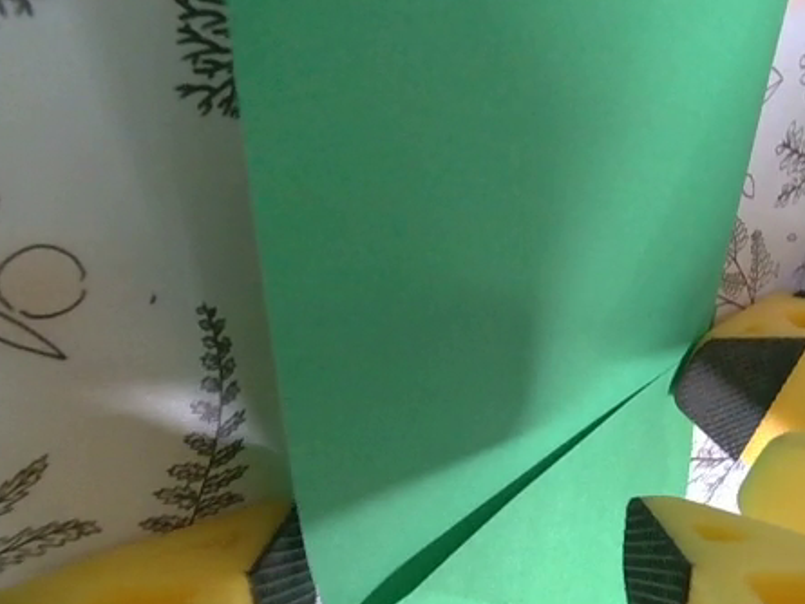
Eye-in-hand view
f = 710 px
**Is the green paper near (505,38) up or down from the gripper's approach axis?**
up

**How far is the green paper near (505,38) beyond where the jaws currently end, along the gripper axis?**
1.3 cm

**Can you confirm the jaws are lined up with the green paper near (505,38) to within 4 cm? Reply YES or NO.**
NO

